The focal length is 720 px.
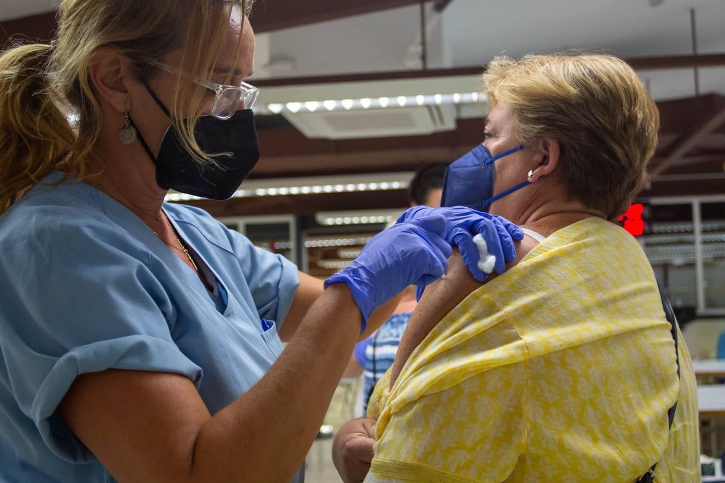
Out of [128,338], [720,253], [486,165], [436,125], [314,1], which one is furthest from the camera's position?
[720,253]

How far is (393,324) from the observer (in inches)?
132

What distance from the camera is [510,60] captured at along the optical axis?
1681 millimetres

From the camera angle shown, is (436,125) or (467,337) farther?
(436,125)

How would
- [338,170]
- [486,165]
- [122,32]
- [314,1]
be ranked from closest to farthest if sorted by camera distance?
[122,32]
[486,165]
[314,1]
[338,170]

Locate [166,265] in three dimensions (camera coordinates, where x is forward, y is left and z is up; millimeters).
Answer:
(1324, 357, -44)

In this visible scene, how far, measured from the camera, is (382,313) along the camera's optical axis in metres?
1.87

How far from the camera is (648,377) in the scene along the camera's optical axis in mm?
1314

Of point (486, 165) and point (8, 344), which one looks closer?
point (8, 344)

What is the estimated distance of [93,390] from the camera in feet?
3.54

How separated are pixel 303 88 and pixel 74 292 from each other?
319cm

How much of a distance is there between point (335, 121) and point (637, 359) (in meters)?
3.99

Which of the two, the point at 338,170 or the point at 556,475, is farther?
the point at 338,170

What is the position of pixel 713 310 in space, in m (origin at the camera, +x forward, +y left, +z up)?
(12.04, -5.84, -1.15)

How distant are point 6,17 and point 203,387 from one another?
3.09m

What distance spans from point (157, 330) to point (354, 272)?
352 millimetres

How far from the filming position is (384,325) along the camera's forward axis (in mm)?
3368

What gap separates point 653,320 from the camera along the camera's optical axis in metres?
1.36

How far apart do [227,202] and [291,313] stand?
29.0 ft

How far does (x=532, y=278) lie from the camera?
4.30 ft

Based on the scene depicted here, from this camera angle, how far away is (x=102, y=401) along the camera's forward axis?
1.08 m

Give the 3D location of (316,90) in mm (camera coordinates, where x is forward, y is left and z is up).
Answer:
(4160, 267, 874)

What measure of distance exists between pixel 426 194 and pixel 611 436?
247 cm
